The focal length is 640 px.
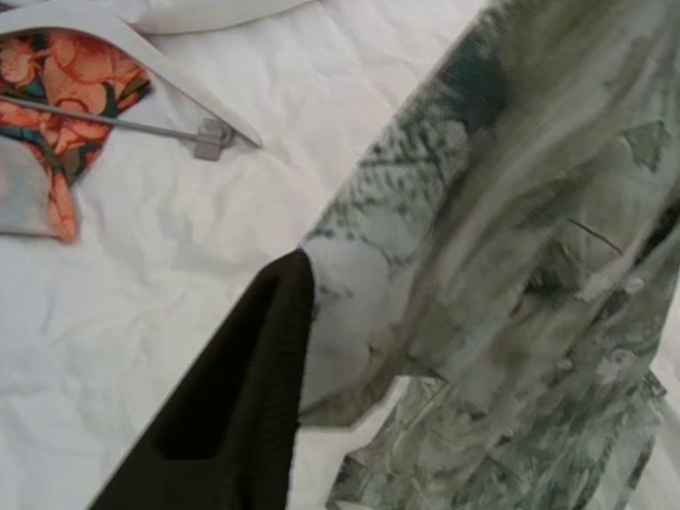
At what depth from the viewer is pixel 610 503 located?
0.560 m

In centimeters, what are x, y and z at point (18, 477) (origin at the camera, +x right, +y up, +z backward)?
(-27.4, -19.3, -58.5)

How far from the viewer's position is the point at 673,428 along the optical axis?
0.603 meters

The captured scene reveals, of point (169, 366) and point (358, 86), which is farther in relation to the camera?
point (358, 86)

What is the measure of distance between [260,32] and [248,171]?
0.248m

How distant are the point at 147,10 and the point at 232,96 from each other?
0.445 feet

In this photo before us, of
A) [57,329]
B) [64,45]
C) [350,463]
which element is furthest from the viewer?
[64,45]

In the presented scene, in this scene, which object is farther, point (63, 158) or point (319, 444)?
point (63, 158)

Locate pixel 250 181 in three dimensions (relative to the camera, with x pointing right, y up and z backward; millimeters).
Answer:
(-102, 86, -784)

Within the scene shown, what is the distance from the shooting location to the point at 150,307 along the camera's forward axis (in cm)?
68.5

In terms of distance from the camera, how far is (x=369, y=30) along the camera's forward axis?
3.094ft

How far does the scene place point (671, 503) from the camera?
22.21 inches

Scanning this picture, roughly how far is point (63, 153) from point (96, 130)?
53 millimetres

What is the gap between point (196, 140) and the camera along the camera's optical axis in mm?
817

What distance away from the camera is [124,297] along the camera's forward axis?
0.691 meters

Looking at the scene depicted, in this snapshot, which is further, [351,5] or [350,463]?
[351,5]

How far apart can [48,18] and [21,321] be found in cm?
36.9

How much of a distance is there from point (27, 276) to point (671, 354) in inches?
26.92

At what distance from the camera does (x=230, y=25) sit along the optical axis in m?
0.912

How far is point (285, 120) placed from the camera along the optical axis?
840mm

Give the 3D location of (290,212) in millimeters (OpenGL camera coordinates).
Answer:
(-54, 49, -760)

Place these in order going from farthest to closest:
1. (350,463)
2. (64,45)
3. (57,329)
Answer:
(64,45), (57,329), (350,463)

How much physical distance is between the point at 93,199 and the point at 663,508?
27.10 inches
